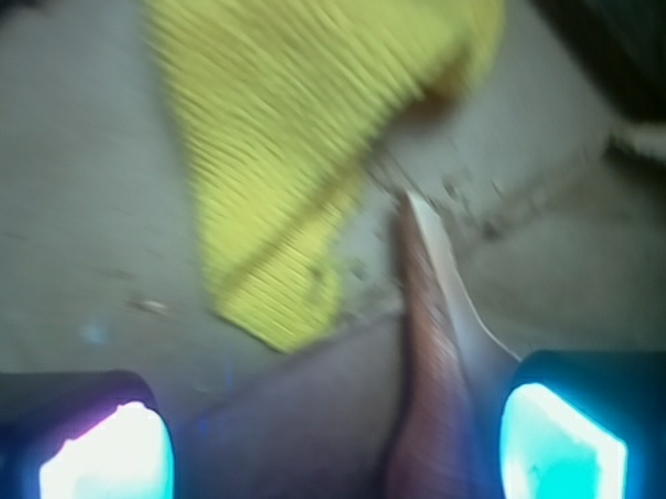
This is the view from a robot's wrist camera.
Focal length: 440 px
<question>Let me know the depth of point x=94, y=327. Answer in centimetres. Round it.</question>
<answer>Around 9 cm.</answer>
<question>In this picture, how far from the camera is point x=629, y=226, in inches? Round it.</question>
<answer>4 in or so.</answer>
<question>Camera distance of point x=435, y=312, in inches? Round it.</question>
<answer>Approximately 4 in.</answer>
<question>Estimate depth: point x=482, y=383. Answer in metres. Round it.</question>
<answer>I'd say 0.09 m.</answer>
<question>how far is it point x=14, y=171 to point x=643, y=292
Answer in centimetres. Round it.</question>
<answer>That's roughly 14 cm.</answer>
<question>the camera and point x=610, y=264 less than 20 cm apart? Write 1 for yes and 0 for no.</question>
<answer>1</answer>
